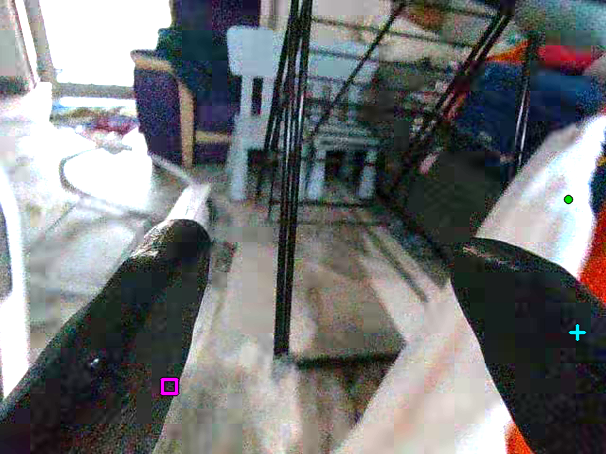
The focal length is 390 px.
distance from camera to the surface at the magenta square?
Approx. 0.078 metres

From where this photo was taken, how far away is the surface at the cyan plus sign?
Approx. 0.062 metres

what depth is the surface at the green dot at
Approx. 0.277 metres

